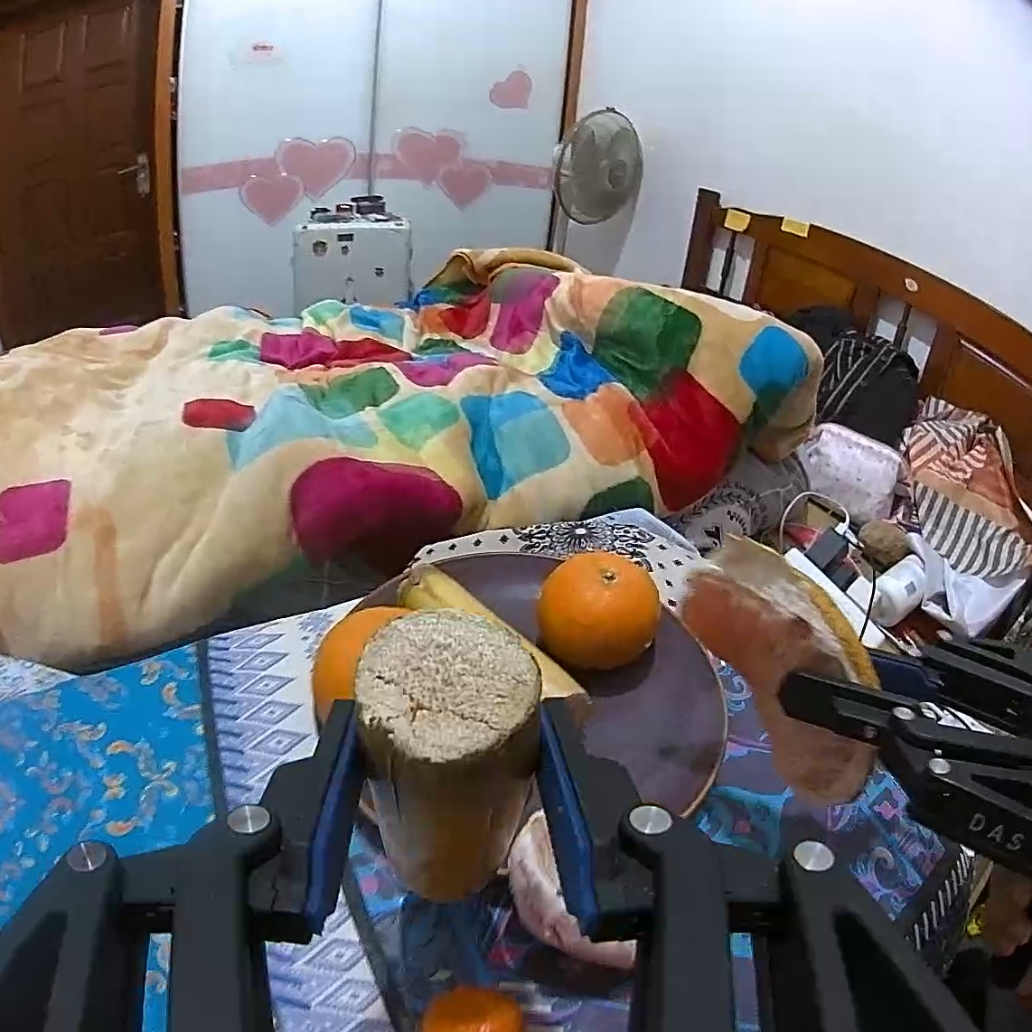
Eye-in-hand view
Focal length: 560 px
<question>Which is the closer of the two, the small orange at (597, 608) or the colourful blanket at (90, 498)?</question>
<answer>small orange</answer>
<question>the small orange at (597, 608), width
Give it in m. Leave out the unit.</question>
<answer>0.062</answer>
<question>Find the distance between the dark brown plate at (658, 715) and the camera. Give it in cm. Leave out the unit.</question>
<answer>25.2</answer>
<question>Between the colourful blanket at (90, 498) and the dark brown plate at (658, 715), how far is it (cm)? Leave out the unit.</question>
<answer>48.4</answer>
